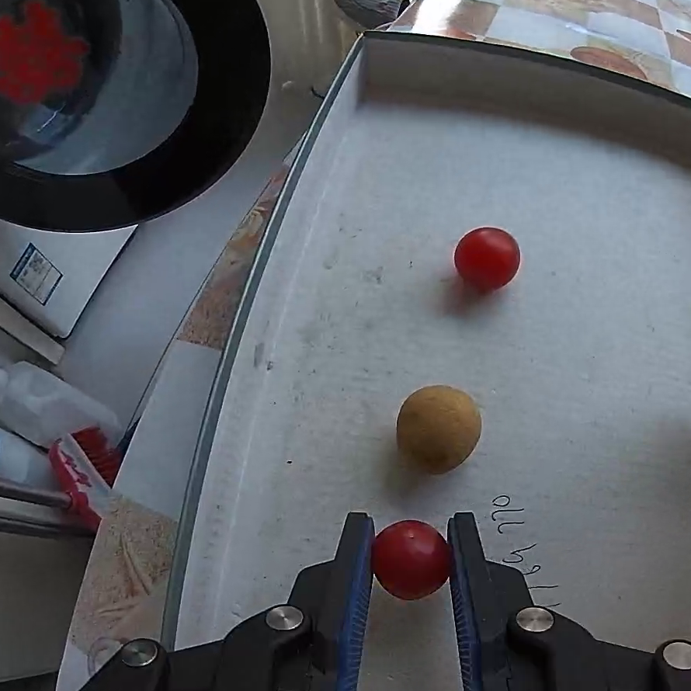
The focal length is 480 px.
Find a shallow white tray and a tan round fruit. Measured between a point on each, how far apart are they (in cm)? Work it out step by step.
Shallow white tray: at (654, 512), depth ≈ 14.4 cm
Tan round fruit: at (439, 418), depth ≈ 13.0 cm
Difference in the image plane ≈ 8.2 cm
Depth difference = 14.4 - 13.0 = 1.4 cm
Distance = √(difference in the image plane² + depth difference²) = √(8.2² + 1.4²) = 8.3 cm
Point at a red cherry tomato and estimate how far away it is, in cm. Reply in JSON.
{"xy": [408, 551], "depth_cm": 11.3}
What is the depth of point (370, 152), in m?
0.19
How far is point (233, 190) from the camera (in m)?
0.88
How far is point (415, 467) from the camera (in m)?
0.13
